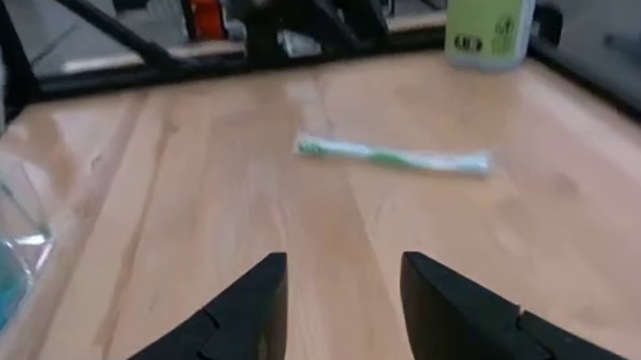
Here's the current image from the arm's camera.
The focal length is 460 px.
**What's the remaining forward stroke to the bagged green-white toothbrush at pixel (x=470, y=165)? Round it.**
31 cm

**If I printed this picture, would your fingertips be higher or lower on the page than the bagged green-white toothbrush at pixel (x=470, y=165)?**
lower

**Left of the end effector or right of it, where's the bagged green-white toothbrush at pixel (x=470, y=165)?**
right

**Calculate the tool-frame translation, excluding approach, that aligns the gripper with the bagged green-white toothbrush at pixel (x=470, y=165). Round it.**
right 15 cm, then down 7 cm

